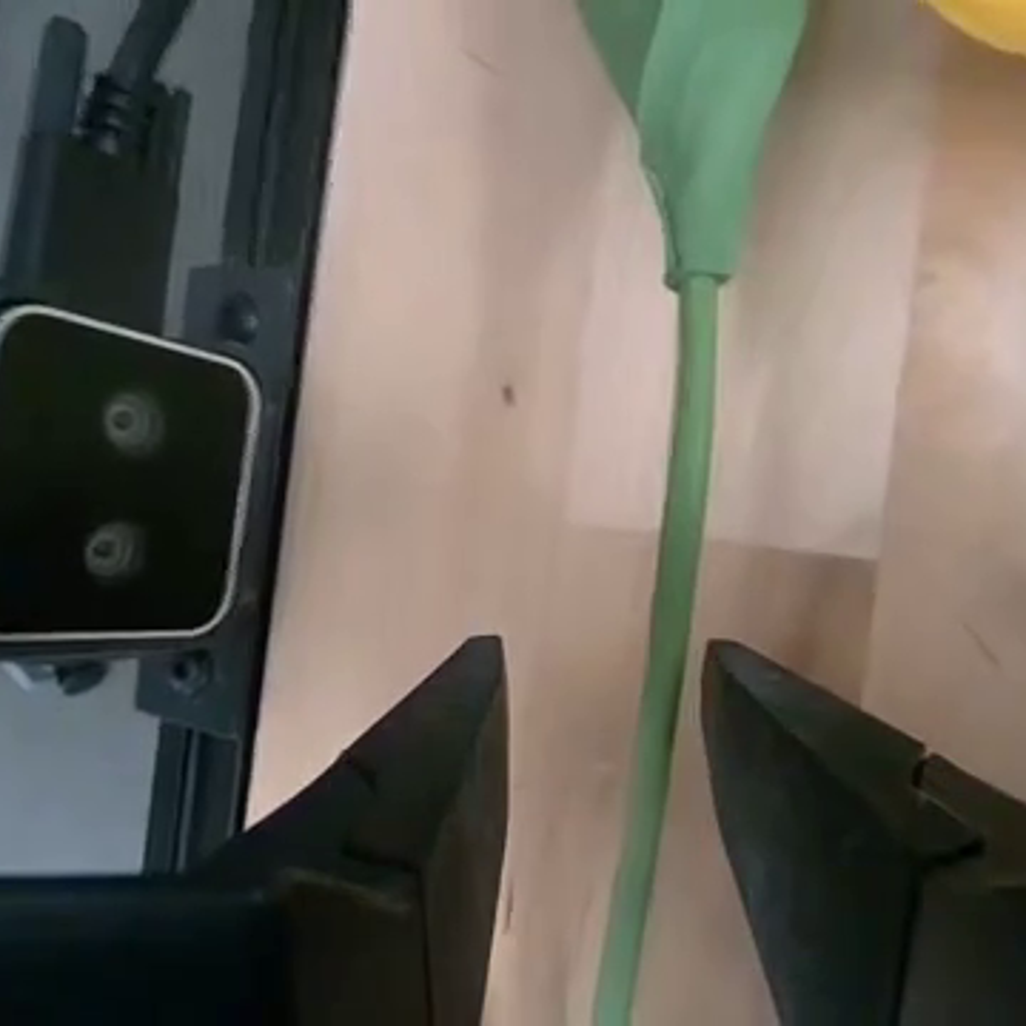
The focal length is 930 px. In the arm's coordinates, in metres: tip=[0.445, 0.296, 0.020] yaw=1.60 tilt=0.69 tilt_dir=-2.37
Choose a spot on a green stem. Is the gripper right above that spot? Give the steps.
Green stem: at (671, 542)
Spot straight below the gripper: (659, 667)
Error right in the picture ≈ 0.002 m
Error up in the picture ≈ 0.016 m
Picture right, in the arm's axes = (cos(yaw), sin(yaw)) = (cos(1.60), sin(1.60)) = (-0.029, 1.000)
Picture up, in the arm's axes = (-sin(yaw), cos(yaw)) = (-1.000, -0.029)
Move = error right × picture right + error up × picture up = 0.002 × (-0.029, 1.000) + 0.016 × (-1.000, -0.029) = (-0.016, 0.002) m
New position = tip + move = (0.445, 0.296) + (-0.016, 0.002) = (0.429, 0.298) m
Distance to move = √((-0.016)² + 0.002²) = 0.016 m
Lined up (within 0.02 m)? 0.016 < 0.02, so yes
